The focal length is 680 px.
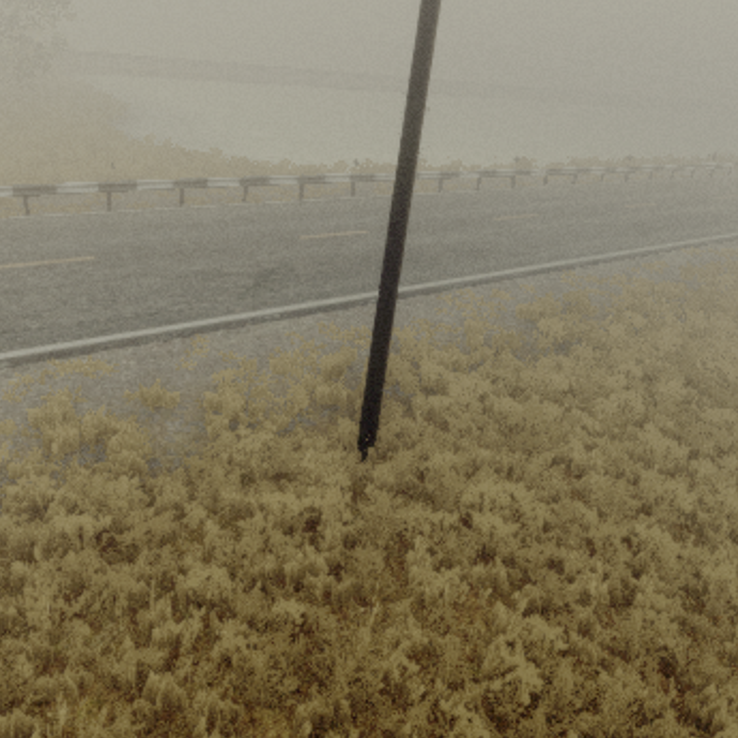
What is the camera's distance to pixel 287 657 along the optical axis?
7.59 m

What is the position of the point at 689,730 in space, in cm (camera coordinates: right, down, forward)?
(324, 353, 734)

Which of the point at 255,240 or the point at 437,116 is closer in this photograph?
the point at 255,240

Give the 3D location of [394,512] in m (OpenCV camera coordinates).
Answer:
(0.38, 1.82, 9.56)

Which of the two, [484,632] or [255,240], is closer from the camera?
[484,632]

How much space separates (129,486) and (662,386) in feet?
31.8

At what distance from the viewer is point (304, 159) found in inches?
1182

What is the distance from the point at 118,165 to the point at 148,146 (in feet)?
13.1

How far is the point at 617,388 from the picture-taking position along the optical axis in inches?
522

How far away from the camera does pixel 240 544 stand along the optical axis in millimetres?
8579

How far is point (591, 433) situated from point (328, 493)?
5.34 m

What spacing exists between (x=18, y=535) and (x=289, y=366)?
5.20m

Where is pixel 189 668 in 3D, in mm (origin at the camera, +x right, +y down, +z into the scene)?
(-1782, 2935, 7726)

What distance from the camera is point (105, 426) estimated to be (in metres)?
10.5

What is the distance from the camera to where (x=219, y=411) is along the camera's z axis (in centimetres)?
1149

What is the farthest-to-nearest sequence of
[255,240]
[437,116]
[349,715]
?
1. [437,116]
2. [255,240]
3. [349,715]

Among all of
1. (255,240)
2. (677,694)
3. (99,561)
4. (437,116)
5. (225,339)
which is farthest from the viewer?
(437,116)

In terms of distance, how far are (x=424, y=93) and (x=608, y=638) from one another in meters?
6.80

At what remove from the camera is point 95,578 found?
26.5 feet

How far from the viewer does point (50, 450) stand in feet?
33.3

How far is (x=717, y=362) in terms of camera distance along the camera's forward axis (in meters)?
14.3

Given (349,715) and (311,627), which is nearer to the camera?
(349,715)

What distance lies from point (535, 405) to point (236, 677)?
21.6ft
